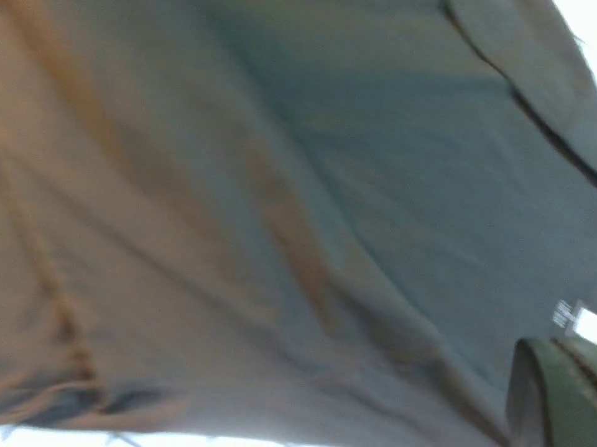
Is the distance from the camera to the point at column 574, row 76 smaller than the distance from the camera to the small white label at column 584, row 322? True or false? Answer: False
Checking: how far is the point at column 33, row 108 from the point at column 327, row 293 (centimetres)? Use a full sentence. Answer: The segment joining the point at column 33, row 108 and the point at column 327, row 293 has a length of 21.5 cm.
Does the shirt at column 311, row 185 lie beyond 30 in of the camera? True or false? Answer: False
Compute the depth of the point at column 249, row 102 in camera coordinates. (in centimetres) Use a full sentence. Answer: The camera is separated from the point at column 249, row 102 by 39.3 cm.
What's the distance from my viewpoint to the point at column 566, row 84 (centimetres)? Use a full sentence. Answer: The distance from the camera to the point at column 566, row 84 is 44.8 cm.
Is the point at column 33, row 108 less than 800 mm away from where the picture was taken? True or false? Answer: True
